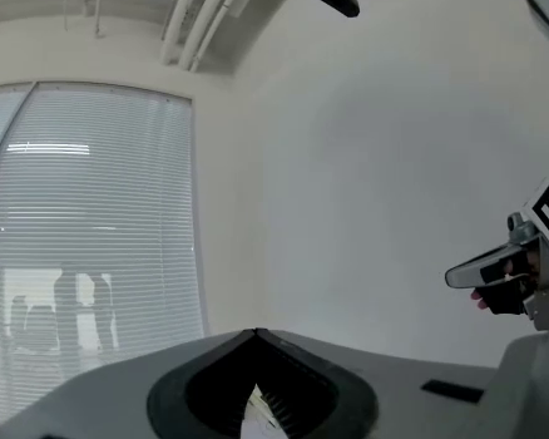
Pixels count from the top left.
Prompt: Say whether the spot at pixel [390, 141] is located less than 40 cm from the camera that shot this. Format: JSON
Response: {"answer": false}

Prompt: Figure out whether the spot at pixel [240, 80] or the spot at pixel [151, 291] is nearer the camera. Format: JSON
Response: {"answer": "spot at pixel [151, 291]"}

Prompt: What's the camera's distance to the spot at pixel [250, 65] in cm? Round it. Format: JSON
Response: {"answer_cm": 118}

